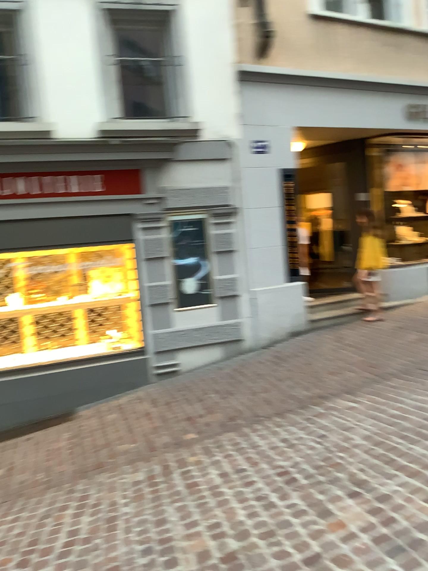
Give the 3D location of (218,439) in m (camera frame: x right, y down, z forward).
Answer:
(0.04, 1.25, 3.72)

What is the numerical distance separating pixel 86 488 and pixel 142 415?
3.40 feet

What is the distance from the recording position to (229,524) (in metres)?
2.56

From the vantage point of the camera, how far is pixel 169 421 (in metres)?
4.19

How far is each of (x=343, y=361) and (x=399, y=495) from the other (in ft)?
7.97

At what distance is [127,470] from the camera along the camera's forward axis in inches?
139

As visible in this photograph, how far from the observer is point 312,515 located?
2498 mm

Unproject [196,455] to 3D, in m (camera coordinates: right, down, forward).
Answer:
(-0.12, 1.30, 3.51)

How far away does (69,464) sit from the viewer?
3.86 meters

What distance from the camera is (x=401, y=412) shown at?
11.4ft

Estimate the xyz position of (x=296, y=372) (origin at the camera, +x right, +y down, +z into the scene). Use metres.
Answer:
(0.84, 0.93, 4.76)

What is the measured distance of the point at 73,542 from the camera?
273cm

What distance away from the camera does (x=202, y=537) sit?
8.23 feet

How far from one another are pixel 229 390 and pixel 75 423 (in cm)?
148

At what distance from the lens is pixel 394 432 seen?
3.20 meters
